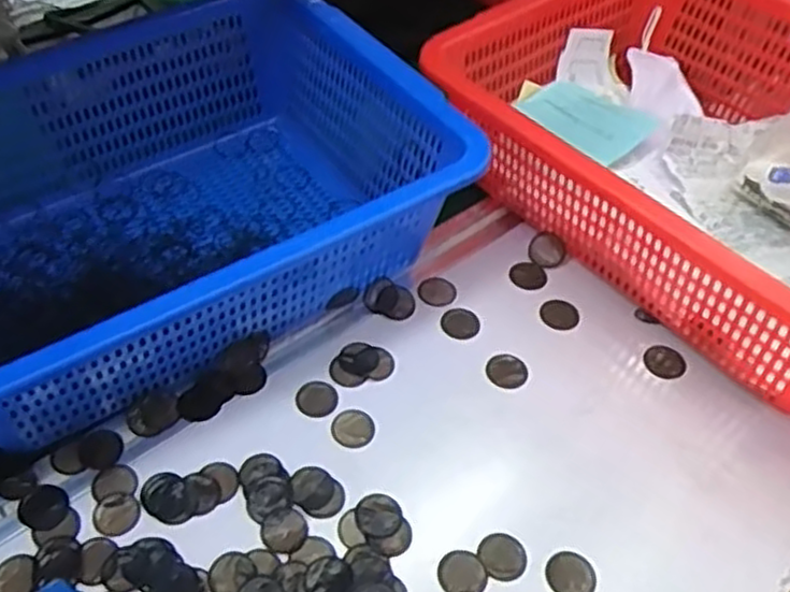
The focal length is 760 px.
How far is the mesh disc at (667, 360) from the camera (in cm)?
53.4
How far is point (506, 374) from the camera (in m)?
0.527
